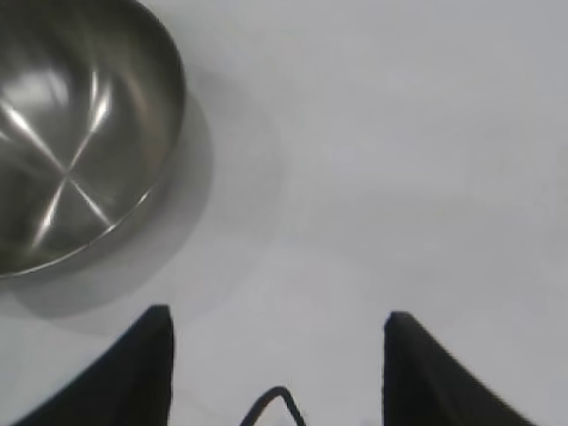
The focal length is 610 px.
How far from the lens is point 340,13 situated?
0.518 metres

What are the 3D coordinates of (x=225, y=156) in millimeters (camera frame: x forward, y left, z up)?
(468, 45, 44)

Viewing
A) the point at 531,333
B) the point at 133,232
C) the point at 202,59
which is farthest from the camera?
the point at 202,59

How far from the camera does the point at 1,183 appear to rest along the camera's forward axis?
0.459 m

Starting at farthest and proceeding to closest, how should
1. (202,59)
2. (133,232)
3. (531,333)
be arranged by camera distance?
(202,59) > (133,232) > (531,333)

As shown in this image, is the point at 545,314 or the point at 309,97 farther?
the point at 309,97

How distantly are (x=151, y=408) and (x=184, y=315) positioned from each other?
0.321m

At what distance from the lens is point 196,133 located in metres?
0.479

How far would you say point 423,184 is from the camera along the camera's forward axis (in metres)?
0.443

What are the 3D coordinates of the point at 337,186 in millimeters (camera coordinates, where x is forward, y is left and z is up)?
(449, -40, 20)

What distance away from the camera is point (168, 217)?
1.477 feet

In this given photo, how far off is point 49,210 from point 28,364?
111 millimetres

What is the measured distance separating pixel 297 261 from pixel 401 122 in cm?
13.7

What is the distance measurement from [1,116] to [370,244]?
0.296 meters

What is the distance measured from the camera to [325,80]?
489 millimetres

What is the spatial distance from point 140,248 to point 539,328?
0.274 metres

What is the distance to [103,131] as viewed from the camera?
0.477 metres

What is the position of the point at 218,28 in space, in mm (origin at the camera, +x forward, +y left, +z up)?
(523, 56, 159)

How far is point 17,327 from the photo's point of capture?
424mm

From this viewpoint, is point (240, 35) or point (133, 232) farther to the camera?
point (240, 35)

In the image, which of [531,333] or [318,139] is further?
[318,139]

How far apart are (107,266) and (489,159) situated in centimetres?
28.6

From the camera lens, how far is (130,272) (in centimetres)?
43.4
